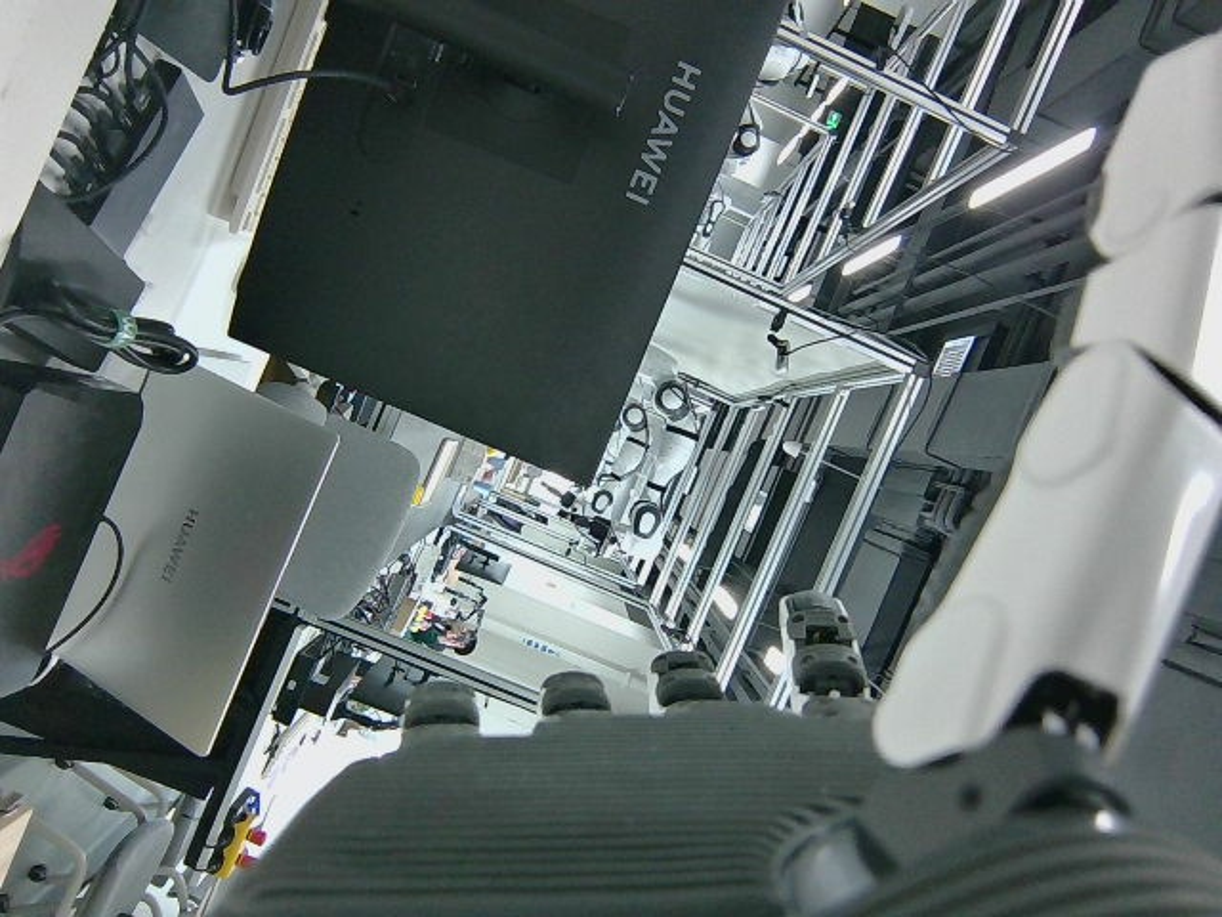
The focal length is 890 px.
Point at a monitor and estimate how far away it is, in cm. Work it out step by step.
Location: (495, 209)
Edge pixels: (307, 88), (687, 243)
Apparent size = √((687 - 307)² + (243 - 88)²) = 410 px
Real size ≈ 31.3 cm
Depth = focal length · real size / apparent size = 890 · 31.3 / 410 = 67.9 cm
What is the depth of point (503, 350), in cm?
68.1
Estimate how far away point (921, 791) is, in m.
0.085
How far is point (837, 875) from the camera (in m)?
0.082
